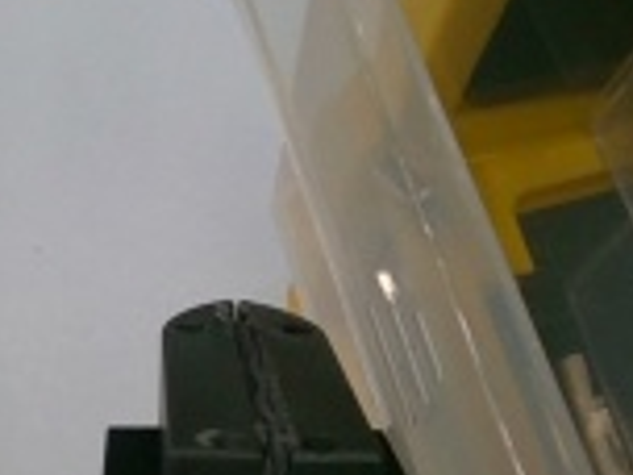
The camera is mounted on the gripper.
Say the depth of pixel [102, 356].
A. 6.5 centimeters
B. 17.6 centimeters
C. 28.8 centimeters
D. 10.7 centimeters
C. 28.8 centimeters
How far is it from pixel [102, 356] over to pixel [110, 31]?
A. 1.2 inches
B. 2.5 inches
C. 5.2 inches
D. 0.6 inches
C. 5.2 inches
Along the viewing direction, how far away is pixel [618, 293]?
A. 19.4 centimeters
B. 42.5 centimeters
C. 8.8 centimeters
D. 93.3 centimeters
A. 19.4 centimeters
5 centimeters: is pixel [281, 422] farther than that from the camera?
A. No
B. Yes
B. Yes
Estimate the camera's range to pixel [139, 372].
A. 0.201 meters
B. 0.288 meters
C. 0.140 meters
B. 0.288 meters
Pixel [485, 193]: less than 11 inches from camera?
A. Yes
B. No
A. Yes
